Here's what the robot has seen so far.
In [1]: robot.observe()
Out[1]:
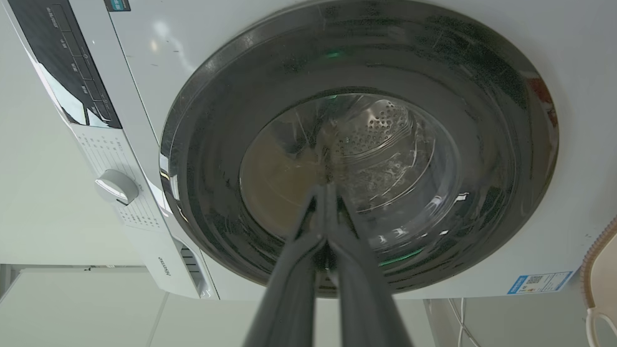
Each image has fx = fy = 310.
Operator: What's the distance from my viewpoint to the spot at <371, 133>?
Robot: 424 millimetres
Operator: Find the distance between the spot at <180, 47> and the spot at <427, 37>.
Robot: 252 millimetres
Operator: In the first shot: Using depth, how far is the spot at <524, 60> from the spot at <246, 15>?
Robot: 290 millimetres
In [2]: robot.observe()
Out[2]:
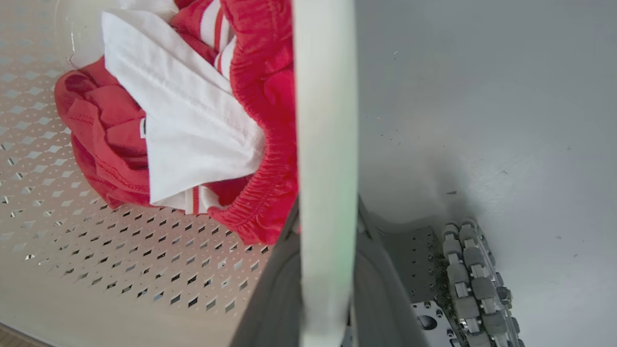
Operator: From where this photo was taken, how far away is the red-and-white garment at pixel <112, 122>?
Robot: 242 millimetres
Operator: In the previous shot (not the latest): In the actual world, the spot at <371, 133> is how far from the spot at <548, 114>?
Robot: 205 millimetres
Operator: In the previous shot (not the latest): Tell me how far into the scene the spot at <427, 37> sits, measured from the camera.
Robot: 276 millimetres
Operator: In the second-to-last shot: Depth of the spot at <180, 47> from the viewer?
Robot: 334 millimetres
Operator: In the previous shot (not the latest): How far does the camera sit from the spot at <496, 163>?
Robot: 360 millimetres
